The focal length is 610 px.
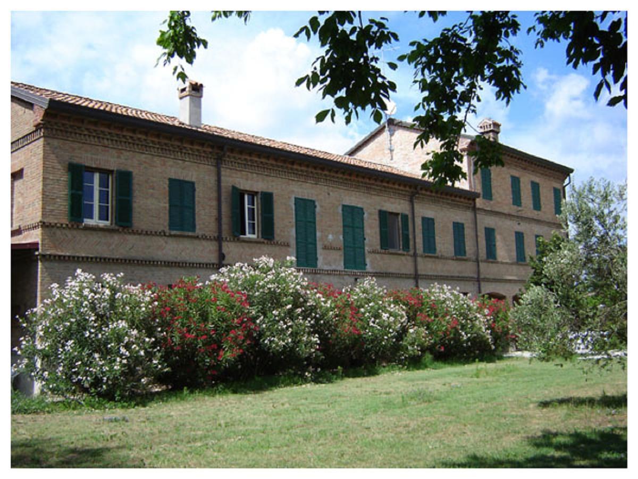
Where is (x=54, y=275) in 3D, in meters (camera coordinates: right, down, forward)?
(-5.66, 0.77, 12.96)

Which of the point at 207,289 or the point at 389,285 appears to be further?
the point at 389,285

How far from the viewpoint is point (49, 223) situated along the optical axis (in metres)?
13.0

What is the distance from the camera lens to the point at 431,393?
37.5 feet

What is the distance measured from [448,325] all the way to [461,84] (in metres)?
10.8

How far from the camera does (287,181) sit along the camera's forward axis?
1833cm

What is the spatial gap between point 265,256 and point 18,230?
5.65 m

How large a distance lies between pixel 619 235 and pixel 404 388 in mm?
5475

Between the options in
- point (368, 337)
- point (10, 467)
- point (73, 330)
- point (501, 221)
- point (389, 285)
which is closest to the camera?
point (10, 467)

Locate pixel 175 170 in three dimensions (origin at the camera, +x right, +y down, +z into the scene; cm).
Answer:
(-371, -178, 1566)

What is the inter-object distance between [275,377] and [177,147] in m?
6.51

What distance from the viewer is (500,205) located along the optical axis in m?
26.8

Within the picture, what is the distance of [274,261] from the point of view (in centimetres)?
1588

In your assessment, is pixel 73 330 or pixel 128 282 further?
pixel 128 282

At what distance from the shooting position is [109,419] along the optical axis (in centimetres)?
922

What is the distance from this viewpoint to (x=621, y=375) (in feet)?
44.4

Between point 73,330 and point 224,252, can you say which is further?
point 224,252

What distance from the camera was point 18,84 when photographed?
14.5 meters

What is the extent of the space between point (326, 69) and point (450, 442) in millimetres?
4656

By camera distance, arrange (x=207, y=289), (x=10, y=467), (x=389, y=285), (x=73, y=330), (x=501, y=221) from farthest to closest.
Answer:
(x=501, y=221), (x=389, y=285), (x=207, y=289), (x=73, y=330), (x=10, y=467)

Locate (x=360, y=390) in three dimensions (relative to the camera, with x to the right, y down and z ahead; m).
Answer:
(0.85, 3.11, 12.48)

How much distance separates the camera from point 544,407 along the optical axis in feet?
32.1

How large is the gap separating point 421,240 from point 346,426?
48.1 feet
